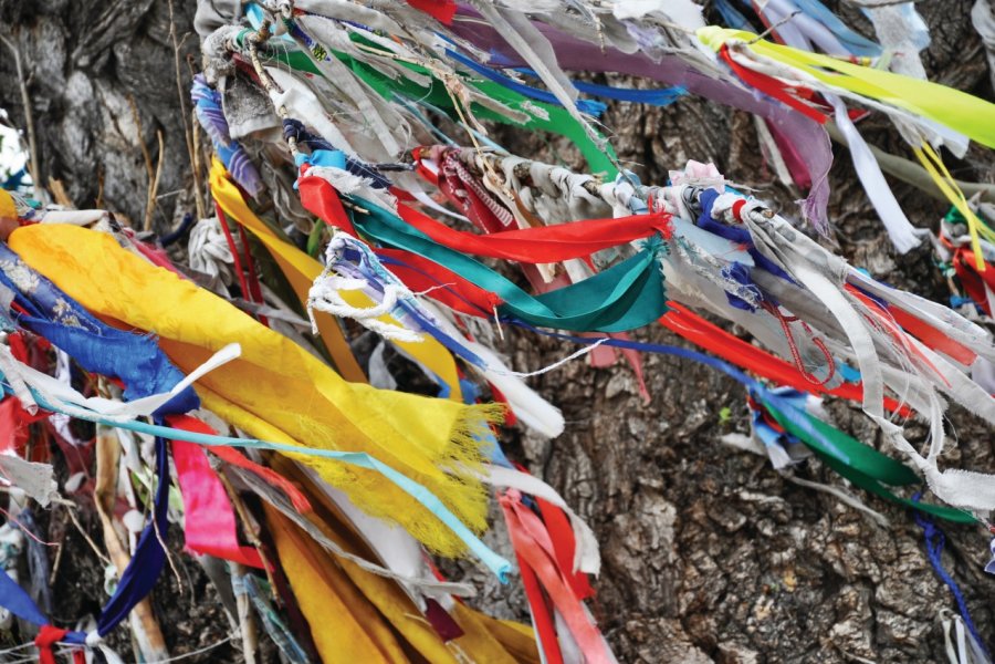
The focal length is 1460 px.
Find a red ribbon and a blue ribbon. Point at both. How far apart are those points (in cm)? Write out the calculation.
Red ribbon: pixel (753, 356), depth ~ 97.1 cm
Blue ribbon: pixel (624, 91), depth ~ 105.5 cm
Gap across the image ~ 20.5 cm
Depth gap = 105.5 - 97.1 = 8.4 cm
Total distance = sqrt(gap across the image**2 + depth gap**2) = sqrt(20.5**2 + 8.4**2) = 22.2 cm
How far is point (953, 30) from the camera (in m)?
1.210
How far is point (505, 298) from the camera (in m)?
0.869
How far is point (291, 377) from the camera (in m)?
0.906
